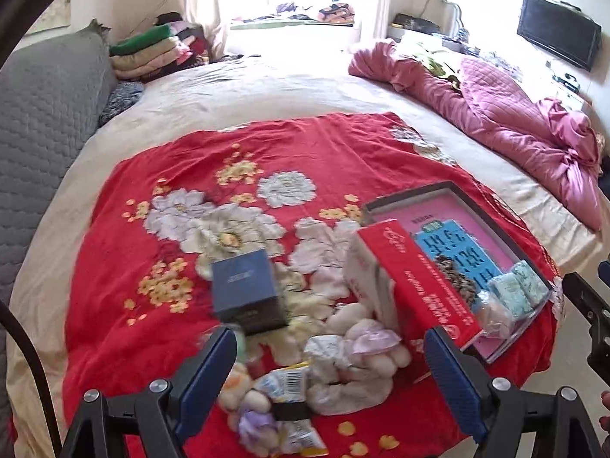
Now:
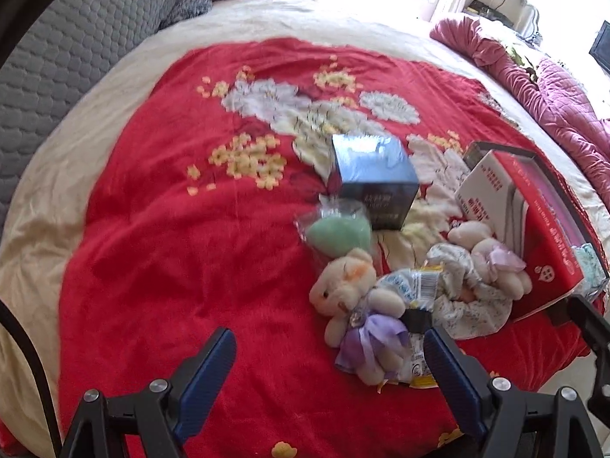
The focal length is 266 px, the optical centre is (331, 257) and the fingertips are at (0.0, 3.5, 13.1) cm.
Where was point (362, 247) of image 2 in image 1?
[239, 360]
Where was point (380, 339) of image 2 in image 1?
[251, 430]
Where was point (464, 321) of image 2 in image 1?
[346, 399]
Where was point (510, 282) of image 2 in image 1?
[375, 365]
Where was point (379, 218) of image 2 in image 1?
[262, 323]
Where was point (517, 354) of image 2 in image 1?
[416, 415]
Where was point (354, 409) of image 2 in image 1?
out of view
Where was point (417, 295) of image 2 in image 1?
[284, 391]
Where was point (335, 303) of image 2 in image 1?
[222, 405]
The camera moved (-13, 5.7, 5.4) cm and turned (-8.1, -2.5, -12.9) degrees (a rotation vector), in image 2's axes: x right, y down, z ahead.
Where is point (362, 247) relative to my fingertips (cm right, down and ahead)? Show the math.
In image 1: (239, 360)
Lens distortion: too large to triangulate
Estimated depth ~ 21.7 cm
Right of the camera = (x - centre x) * depth / focal length = (362 - 331) * 21.7 / 266 = 2.5 cm
Down from the camera = (y - centre y) * depth / focal length = (247 - 257) * 21.7 / 266 = -0.8 cm
From the fingertips = (right, down, depth) - fingertips = (2.5, -0.8, 21.7) - (0.0, 3.5, 13.1) = (2.5, -4.3, 8.6) cm
Is that point where the fingertips would close? no
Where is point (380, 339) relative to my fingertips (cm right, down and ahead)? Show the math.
In image 1: (251, 430)
Lens distortion: too large to triangulate
Estimated depth ~ 17.0 cm
Right of the camera ~ 3.3 cm
Down from the camera ~ 5.5 cm
From the fingertips = (right, down, depth) - fingertips = (3.3, 5.5, 17.0) - (0.0, 3.5, 13.1) = (3.3, 2.0, 3.9) cm
Is that point where the fingertips would close? no
